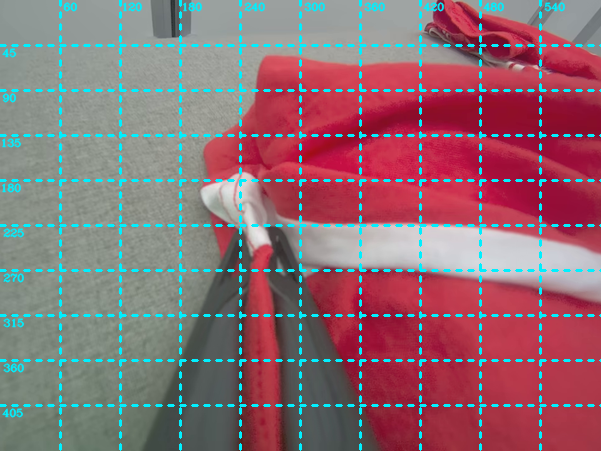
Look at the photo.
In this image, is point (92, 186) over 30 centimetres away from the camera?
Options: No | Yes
No
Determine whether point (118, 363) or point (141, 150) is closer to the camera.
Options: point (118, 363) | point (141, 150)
point (118, 363)
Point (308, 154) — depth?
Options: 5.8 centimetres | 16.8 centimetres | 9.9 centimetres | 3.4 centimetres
9.9 centimetres
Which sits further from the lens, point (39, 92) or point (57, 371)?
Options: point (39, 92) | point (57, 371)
point (39, 92)
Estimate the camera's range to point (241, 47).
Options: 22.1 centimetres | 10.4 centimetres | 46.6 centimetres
22.1 centimetres
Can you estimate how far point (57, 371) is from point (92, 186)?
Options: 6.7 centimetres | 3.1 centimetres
6.7 centimetres
